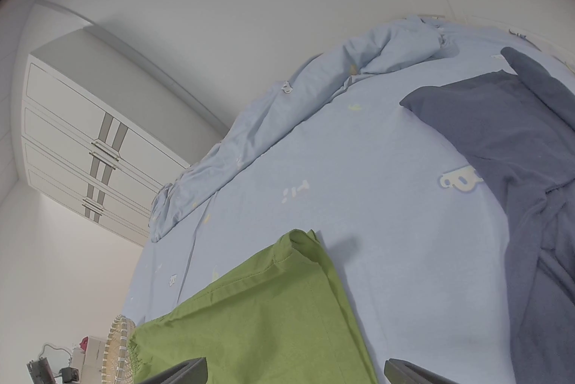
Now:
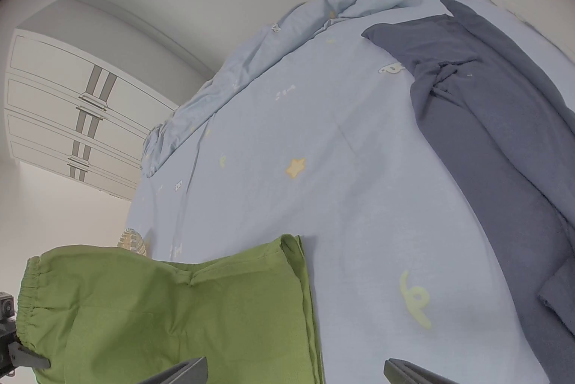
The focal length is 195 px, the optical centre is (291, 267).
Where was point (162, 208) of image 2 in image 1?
[156, 300]
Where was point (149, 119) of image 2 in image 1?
[161, 174]
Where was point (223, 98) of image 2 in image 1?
[226, 175]
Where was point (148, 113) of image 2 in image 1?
[160, 168]
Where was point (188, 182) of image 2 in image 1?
[180, 287]
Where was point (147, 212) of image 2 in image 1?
[145, 290]
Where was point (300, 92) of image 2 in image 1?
[316, 200]
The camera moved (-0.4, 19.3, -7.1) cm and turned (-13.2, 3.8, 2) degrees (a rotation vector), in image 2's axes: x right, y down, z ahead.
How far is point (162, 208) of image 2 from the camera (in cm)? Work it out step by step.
In image 1: (156, 300)
Lens distortion: too large to triangulate
Depth by eye ~ 56.1 cm
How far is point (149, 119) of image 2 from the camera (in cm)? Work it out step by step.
In image 1: (161, 174)
Lens distortion: too large to triangulate
Depth by eye ~ 96.1 cm
